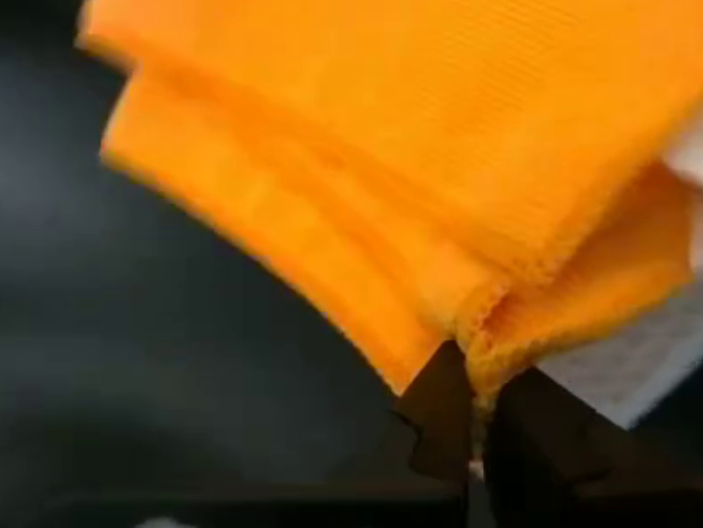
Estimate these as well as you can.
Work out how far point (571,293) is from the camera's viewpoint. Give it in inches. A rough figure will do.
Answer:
Around 4 inches.
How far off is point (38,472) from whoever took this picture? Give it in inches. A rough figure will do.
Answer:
Around 11 inches.
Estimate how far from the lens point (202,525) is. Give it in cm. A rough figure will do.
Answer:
Around 4 centimetres.
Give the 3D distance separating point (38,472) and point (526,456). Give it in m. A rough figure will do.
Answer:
Around 0.29 metres.
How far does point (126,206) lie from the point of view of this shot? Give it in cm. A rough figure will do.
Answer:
Around 25 centimetres.
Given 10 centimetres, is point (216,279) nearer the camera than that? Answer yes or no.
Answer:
No.
